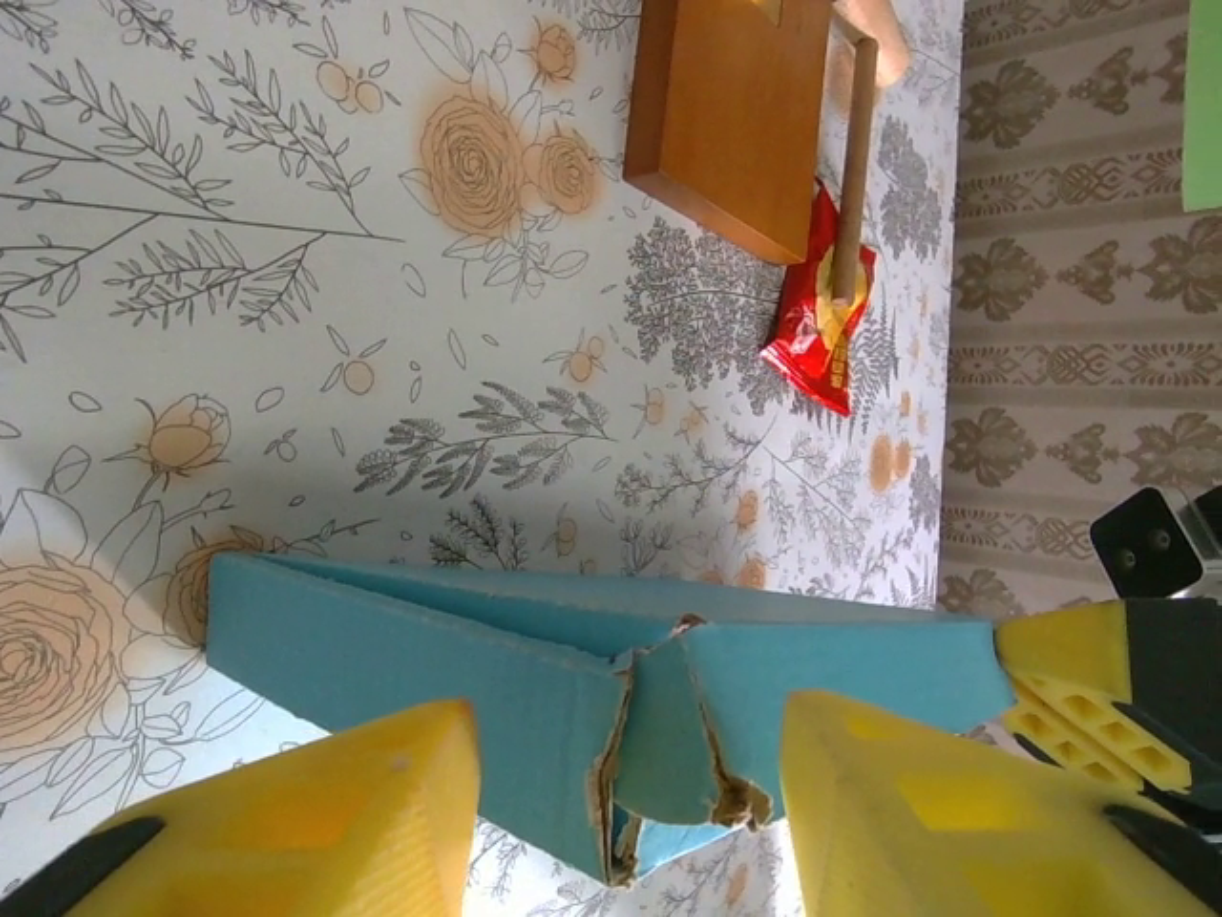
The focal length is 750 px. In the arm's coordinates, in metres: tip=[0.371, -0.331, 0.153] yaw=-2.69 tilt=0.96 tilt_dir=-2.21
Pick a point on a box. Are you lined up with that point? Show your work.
Box: pixel (422, 669)
Going straight down, the gripper lands at: (277, 615)
Offset right in the picture ≈ 0.005 m
Offset up in the picture ≈ -0.004 m
Picture right, in the arm's axes = (cos(yaw), sin(yaw)) = (cos(-2.69), sin(-2.69)) = (-0.900, -0.436)
Picture up, in the arm's axes = (-sin(yaw), cos(yaw)) = (0.436, -0.900)
Move = offset right * picture right + offset up * picture up = 0.005 * (-0.900, -0.436) + (-0.004) * (0.436, -0.900) = (-0.006, 0.001) m
New position = tip + move = (0.371, -0.331) + (-0.006, 0.001) = (0.365, -0.330) m
Length of the move = sqrt((-0.006)^2 + 0.001^2) = 0.006 m
Lined up (within 0.02 m)? 0.006 < 0.02, so yes
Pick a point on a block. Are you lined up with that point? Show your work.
Block: pixel (736, 115)
Going straight down, the gripper lands at: (277, 615)
Offset right in the picture ≈ 0.205 m
Offset up in the picture ≈ 0.163 m
Picture right, in the arm's axes = (cos(yaw), sin(yaw)) = (cos(-2.69), sin(-2.69)) = (-0.900, -0.436)
Picture up, in the arm's axes = (-sin(yaw), cos(yaw)) = (0.436, -0.900)
Move = offset right * picture right + offset up * picture up = 0.205 * (-0.900, -0.436) + 0.163 * (0.436, -0.900) = (-0.113, -0.236) m
New position = tip + move = (0.371, -0.331) + (-0.113, -0.236) = (0.258, -0.567) m
Length of the move = sqrt((-0.113)^2 + (-0.236)^2) = 0.262 m
Lined up (within 0.02 m)? 0.262 >= 0.02, so no
